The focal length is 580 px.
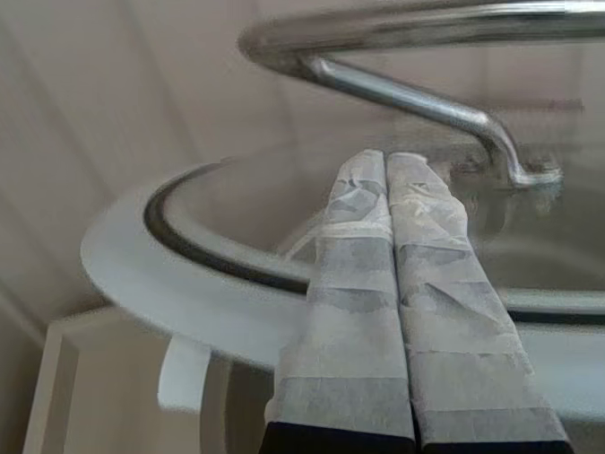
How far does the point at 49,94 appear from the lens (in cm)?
38.2

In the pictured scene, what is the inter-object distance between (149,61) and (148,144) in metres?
0.07

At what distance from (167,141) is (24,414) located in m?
0.28

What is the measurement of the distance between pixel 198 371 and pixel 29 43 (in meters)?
0.22

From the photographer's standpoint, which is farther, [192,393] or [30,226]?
[30,226]

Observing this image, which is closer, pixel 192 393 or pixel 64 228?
pixel 192 393

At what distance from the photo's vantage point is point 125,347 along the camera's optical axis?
1.737 ft

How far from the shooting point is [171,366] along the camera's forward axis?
1.209 feet

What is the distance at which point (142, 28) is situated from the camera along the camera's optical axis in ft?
1.18

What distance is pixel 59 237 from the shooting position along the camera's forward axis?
0.47 meters

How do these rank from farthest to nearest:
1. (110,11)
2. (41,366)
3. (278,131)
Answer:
(41,366), (278,131), (110,11)

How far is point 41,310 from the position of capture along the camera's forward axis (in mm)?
533

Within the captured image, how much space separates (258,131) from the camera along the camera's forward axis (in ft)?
1.38

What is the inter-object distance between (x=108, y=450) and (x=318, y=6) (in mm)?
365

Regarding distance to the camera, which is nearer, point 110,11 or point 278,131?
point 110,11

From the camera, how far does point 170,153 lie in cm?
42.7

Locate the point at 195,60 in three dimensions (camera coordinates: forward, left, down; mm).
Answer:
(377, 68, -107)

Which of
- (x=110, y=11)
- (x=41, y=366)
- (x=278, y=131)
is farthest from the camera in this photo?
(x=41, y=366)

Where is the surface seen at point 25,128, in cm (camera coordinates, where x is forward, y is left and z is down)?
(39.9, 18.4, -6.6)

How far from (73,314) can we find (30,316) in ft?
0.12

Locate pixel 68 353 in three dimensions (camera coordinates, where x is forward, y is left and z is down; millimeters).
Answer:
(520, 201, 108)

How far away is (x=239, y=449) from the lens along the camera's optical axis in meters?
0.33

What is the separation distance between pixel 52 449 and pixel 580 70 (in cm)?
49.1
